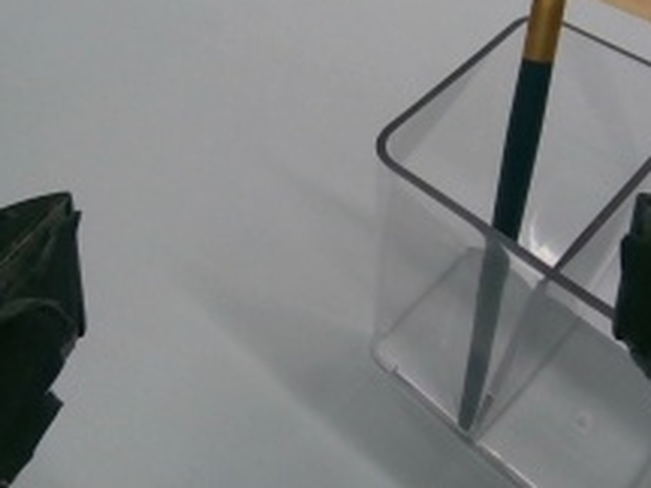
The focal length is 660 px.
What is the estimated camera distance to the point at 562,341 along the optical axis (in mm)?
134

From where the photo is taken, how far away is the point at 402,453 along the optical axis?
203mm

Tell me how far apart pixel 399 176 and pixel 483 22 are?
8.28 inches

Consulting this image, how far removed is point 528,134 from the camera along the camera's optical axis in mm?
162

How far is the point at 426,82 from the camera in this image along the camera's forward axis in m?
0.29

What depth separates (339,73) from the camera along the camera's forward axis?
294 millimetres

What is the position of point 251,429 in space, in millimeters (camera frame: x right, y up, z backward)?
(-23, -58, -208)

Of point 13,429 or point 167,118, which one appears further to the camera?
point 167,118

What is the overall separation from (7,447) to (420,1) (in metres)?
0.30

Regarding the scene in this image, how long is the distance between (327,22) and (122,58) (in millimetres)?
101

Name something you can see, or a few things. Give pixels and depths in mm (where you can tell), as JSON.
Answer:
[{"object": "pen", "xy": [516, 167], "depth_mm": 168}, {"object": "clear plastic holder", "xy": [495, 212]}]

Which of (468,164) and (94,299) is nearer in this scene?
(468,164)

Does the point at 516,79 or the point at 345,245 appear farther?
the point at 345,245

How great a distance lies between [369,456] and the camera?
0.20 metres

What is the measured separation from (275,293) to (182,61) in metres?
0.13

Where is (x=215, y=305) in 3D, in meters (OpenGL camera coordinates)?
(-0.039, -0.022, -0.232)

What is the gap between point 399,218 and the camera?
14.4cm

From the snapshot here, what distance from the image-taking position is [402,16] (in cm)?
31.4
